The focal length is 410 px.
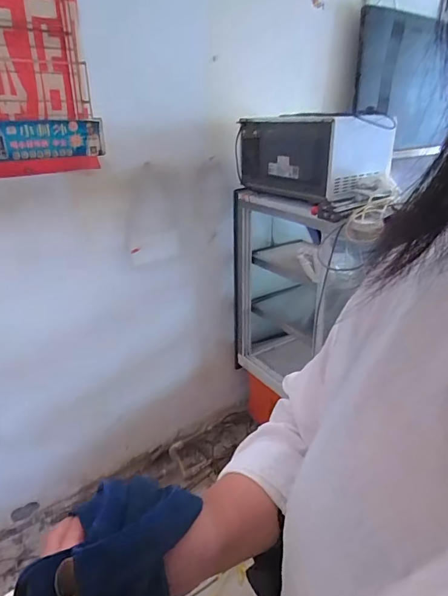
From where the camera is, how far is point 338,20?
1925 millimetres

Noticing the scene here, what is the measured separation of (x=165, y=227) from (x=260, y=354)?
2.615 feet

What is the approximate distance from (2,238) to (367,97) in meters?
1.72

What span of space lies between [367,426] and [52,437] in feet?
5.69

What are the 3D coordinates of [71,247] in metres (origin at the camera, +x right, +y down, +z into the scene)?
(-0.550, -0.183, 1.471)

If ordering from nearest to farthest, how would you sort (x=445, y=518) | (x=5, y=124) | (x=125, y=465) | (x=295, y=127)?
(x=445, y=518) → (x=5, y=124) → (x=295, y=127) → (x=125, y=465)

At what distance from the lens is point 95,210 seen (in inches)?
56.57

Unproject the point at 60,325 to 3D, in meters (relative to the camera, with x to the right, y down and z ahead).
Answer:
(-0.642, 0.108, 1.601)

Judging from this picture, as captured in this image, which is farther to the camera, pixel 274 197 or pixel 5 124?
pixel 274 197

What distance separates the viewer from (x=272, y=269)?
1835 millimetres

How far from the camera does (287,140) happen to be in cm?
136.7

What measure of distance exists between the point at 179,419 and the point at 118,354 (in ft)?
1.75

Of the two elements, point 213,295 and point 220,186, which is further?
point 213,295

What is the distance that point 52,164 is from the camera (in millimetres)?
1263

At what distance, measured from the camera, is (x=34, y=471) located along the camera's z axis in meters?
1.68

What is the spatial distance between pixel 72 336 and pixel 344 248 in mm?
1111

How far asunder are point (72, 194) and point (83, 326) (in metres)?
0.56

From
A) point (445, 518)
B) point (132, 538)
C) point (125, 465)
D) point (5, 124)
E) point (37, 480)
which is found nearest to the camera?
point (445, 518)

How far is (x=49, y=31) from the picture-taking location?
1.16 metres

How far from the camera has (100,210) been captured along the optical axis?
1447 millimetres

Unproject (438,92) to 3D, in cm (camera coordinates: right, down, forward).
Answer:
(112.8, -108.7, 214.6)

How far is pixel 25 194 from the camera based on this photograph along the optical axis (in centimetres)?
129.5
